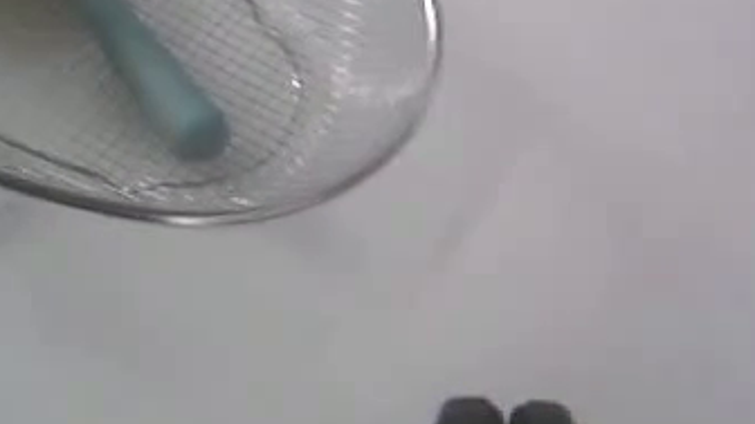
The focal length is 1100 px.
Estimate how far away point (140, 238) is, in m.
0.421
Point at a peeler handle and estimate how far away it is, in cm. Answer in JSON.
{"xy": [176, 104], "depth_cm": 42.2}
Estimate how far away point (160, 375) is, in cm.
39.7
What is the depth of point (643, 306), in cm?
48.0
